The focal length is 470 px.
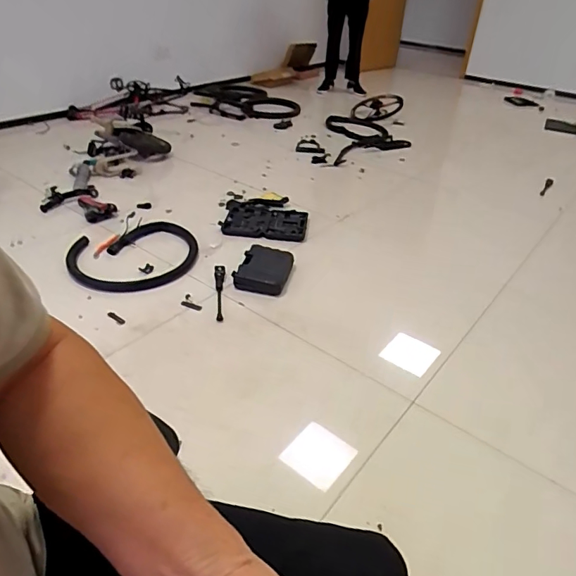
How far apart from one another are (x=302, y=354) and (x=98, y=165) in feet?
5.004

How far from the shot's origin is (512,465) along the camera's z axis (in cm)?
113.9

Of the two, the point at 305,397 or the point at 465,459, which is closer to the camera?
the point at 465,459

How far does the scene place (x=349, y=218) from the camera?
2.296 metres

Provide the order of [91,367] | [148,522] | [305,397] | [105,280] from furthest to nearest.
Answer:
[105,280], [305,397], [91,367], [148,522]

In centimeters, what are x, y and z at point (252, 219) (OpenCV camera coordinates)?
(-15.7, -30.4, 207.0)

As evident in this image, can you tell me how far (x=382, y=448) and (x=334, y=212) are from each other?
134.5 cm

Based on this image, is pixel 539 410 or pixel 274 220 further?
pixel 274 220

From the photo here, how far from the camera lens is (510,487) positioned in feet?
3.570

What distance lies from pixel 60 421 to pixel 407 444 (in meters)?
1.068

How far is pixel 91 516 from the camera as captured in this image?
1.016ft

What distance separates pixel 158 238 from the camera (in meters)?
1.894

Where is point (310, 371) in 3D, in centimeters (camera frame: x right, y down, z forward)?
(6.9, 25.1, 140.8)

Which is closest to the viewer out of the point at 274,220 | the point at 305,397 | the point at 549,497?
the point at 549,497

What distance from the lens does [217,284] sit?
169.6cm

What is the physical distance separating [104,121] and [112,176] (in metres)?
0.501

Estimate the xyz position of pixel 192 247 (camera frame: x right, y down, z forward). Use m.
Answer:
(-0.382, -0.162, 1.872)

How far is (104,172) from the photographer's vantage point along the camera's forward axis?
2317mm

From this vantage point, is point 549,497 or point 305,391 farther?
point 305,391

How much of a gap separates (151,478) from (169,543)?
4.2cm

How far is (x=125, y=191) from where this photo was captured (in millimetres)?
2282

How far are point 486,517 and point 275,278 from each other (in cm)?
96.7

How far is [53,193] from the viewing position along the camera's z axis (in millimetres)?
2073
